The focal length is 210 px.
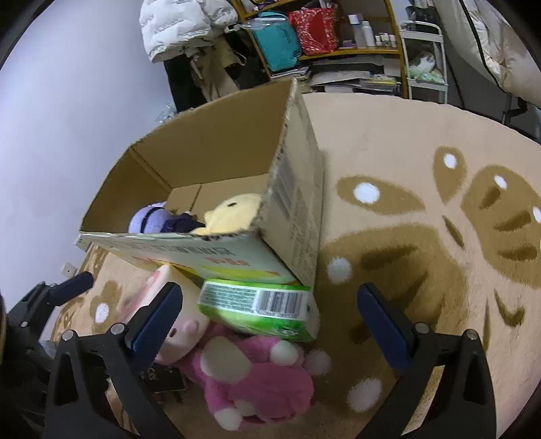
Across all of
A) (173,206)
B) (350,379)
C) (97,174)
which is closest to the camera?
(350,379)

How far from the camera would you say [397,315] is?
0.232ft

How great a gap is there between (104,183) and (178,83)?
37.68 inches

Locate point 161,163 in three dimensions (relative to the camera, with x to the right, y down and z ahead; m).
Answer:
(-0.155, -0.087, 0.262)

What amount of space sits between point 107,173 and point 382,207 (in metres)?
1.258

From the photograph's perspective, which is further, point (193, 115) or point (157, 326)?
point (193, 115)

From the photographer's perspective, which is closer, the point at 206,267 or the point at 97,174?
the point at 206,267

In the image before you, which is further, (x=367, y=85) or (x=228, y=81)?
(x=228, y=81)

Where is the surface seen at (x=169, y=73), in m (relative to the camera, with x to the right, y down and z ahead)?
(-0.527, -0.794, 0.791)

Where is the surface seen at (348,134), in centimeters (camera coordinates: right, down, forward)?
(11.0, -12.6, 25.7)

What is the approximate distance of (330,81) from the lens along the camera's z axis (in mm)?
812

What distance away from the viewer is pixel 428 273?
12.7 centimetres

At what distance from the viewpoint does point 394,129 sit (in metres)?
0.234

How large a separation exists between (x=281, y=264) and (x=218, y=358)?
3.40 inches

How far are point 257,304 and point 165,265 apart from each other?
79 mm

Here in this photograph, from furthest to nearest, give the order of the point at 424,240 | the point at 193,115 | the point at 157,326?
the point at 193,115, the point at 424,240, the point at 157,326

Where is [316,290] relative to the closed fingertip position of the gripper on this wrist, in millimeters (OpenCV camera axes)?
(36, 16, 28)

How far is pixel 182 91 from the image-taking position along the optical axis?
2.807 ft

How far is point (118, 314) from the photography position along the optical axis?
21.7 centimetres

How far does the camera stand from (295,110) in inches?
4.57

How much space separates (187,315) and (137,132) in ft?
4.050

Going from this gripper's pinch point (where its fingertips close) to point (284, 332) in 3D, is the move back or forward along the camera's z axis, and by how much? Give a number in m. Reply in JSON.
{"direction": "back", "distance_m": 0.020}

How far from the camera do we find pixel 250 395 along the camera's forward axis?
9.2 centimetres

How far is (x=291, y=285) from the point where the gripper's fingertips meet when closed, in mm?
16

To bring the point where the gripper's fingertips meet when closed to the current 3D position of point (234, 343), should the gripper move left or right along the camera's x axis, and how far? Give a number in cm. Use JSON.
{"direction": "left", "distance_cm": 2.6}

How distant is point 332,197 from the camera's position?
203 mm

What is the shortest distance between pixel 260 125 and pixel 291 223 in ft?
0.407
